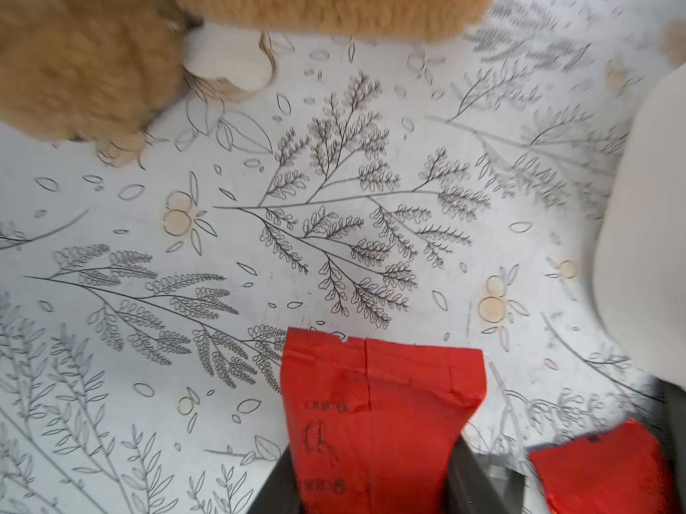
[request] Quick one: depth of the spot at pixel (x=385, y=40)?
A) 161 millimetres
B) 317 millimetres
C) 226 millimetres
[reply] A) 161 millimetres
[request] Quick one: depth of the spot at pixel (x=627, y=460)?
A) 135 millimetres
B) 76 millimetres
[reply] A) 135 millimetres
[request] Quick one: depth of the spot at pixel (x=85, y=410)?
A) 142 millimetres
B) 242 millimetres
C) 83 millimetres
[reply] A) 142 millimetres
